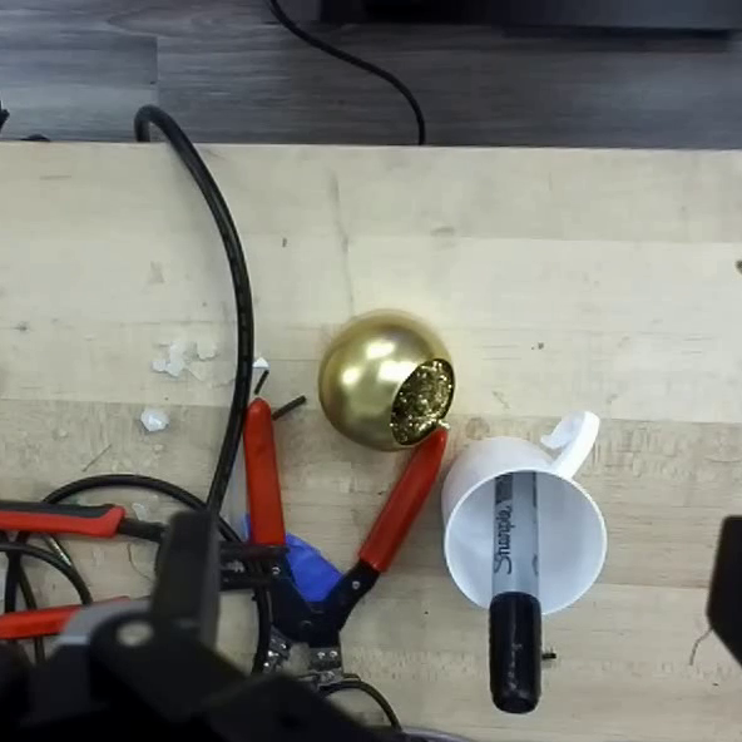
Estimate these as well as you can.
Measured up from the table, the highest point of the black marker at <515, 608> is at 0.13 m.
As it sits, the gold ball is 0.07 m tall.
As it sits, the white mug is 0.08 m tall.
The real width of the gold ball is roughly 0.07 m.
